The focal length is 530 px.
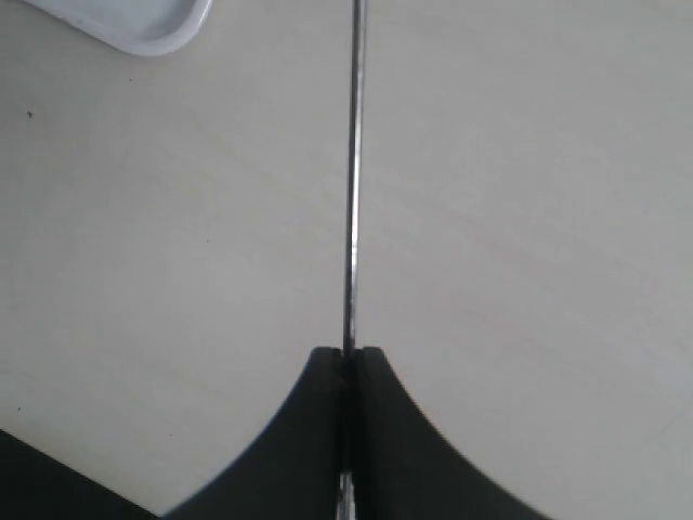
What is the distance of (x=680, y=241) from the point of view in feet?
0.746

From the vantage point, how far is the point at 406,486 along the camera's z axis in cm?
6.7

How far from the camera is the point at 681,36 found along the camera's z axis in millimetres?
220

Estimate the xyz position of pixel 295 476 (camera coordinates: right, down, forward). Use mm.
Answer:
(-6, 31, 70)

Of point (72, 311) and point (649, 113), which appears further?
point (72, 311)

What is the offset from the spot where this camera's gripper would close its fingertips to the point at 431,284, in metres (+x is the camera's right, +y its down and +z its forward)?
(0.040, -0.012, 0.127)

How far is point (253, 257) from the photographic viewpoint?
0.260 metres

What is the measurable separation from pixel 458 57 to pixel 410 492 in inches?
8.12

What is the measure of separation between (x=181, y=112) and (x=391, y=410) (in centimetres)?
21.1

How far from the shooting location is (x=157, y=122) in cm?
26.2

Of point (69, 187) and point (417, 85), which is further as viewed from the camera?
point (69, 187)

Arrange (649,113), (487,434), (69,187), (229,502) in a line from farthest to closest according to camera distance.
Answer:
1. (69,187)
2. (487,434)
3. (649,113)
4. (229,502)

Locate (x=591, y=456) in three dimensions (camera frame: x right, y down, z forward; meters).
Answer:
(0.111, 0.097, 0.243)

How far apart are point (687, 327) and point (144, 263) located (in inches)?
9.91

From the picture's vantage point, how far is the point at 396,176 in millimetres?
244

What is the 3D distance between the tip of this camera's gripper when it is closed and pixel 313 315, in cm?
13.9

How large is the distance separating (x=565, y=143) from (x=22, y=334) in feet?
0.942

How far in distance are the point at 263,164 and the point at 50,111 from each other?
0.114 meters

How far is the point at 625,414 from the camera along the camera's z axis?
23.8 centimetres

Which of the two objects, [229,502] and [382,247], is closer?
[229,502]

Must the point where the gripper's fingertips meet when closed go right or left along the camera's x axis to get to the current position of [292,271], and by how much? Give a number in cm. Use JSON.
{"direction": "left", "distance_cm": 2.5}

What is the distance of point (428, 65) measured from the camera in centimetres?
23.7

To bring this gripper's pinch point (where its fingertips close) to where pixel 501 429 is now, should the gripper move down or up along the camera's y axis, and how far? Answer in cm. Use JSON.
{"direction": "down", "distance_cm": 5.5}

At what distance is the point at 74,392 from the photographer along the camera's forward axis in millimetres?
285

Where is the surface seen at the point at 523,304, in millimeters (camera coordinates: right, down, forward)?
(80, 29, 241)

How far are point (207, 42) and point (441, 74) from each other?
0.110 m

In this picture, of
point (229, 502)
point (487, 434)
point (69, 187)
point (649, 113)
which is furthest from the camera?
point (69, 187)
